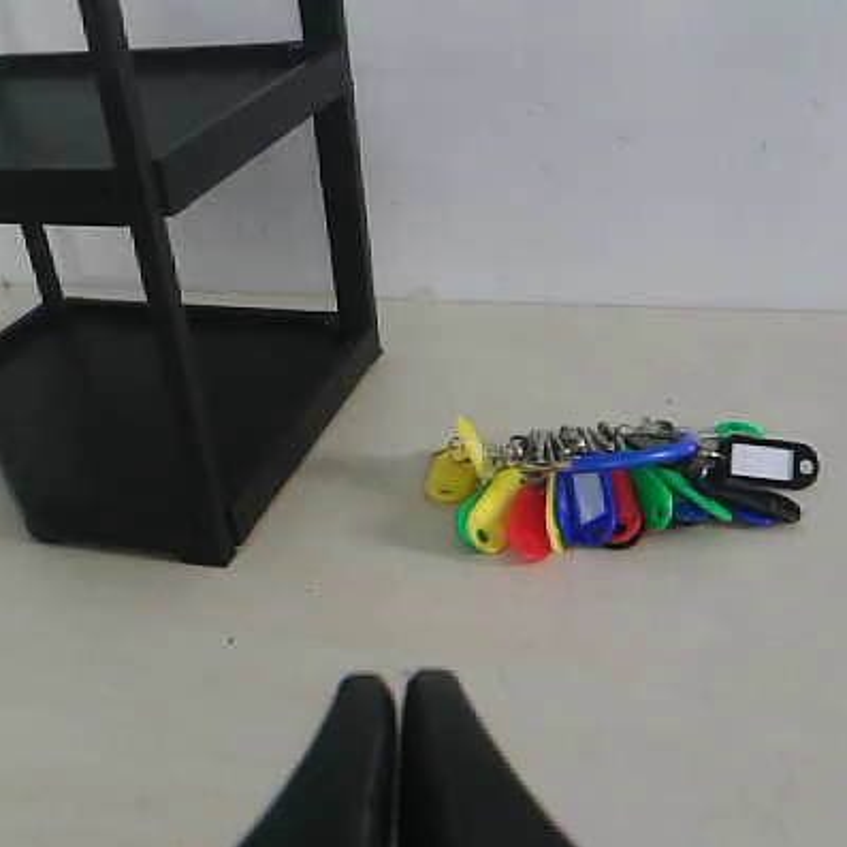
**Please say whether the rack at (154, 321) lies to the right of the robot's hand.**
No.

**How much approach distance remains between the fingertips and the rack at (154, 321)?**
12.2 inches.

